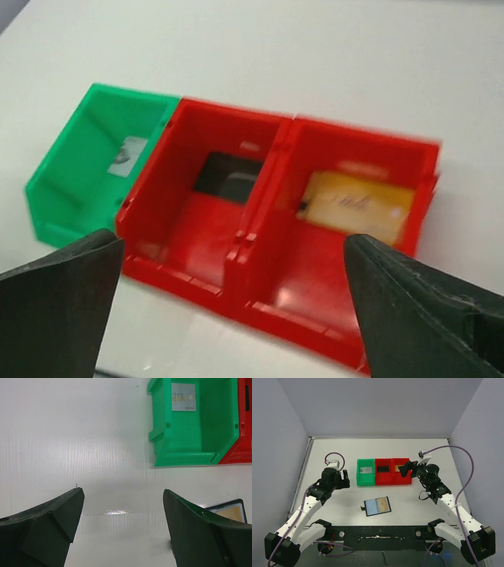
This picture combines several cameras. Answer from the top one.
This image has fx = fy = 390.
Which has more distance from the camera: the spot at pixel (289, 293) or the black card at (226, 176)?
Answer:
the black card at (226, 176)
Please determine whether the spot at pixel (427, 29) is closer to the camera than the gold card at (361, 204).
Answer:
nope
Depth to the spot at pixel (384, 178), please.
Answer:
35.9 centimetres
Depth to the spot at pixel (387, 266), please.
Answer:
10.9 centimetres
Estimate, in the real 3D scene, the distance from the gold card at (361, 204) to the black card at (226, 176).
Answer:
14.1 centimetres
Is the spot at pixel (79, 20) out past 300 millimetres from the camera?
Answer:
yep
